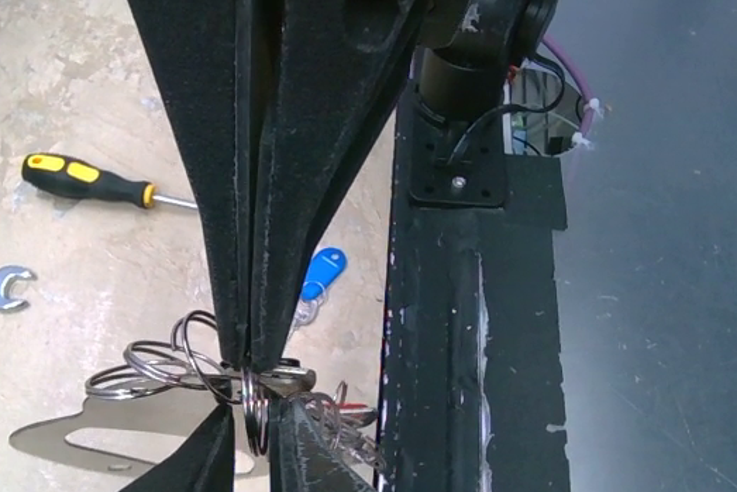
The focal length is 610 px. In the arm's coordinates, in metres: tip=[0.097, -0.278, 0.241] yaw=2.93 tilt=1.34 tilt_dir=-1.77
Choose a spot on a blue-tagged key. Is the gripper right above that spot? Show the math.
Blue-tagged key: at (330, 265)
Going straight down, the gripper lands at: (260, 409)
Offset right in the image ≈ 0.021 m
Offset up in the image ≈ 0.183 m
Image right, in the arm's axes = (cos(yaw), sin(yaw)) = (cos(2.93), sin(2.93)) = (-0.978, 0.210)
Image up, in the arm's axes = (-sin(yaw), cos(yaw)) = (-0.210, -0.978)
Move = offset right × image right + offset up × image up = 0.021 × (-0.978, 0.210) + 0.183 × (-0.210, -0.978) = (-0.059, -0.175) m
Goal = tip + move = (0.097, -0.278) + (-0.059, -0.175) = (0.038, -0.453) m
Length of the move = √((-0.059)² + (-0.175)²) = 0.185 m
Lined up (within 0.02 m)? 0.185 ≥ 0.02, so no
